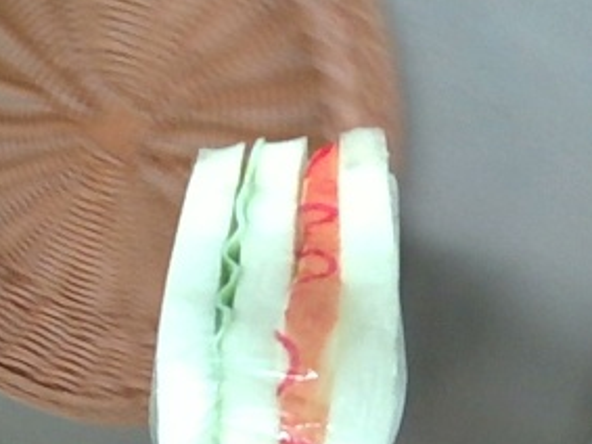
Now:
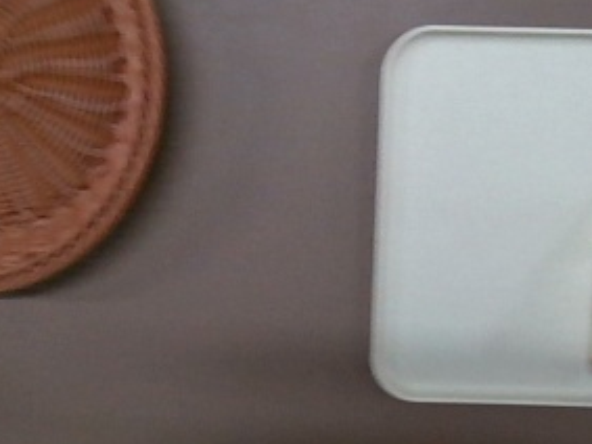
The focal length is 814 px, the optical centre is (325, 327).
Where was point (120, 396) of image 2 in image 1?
out of view
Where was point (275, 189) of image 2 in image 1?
[465, 396]
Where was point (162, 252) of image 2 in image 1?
hidden
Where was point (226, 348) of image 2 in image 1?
out of view
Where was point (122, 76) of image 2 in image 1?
hidden
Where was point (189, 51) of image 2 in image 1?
[416, 192]
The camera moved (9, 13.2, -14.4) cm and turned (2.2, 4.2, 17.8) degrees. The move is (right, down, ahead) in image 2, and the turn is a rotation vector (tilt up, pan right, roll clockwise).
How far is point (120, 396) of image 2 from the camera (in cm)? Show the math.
Match in image 1: out of view, so can't triangulate
Depth by eye ~ 62.4 cm
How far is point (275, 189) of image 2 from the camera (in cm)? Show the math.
Match in image 1: (465, 396)
Lens distortion: small
Corrected for the turn = (465, 396) rotated by (-2.2, -4.2, -17.8) degrees = (424, 390)
Shift in y = 390 - 189 = 201 px
Pixels from centre = 390 - 327 = 63 px
Depth = (focal length * move down - pixels from centre * move ahead) / shift = (814 * 13.2 - 63 * (-14.4)) / 201 = (10744.8 - (-907.2)) / 201 = 11652 / 201 = 58.0 cm
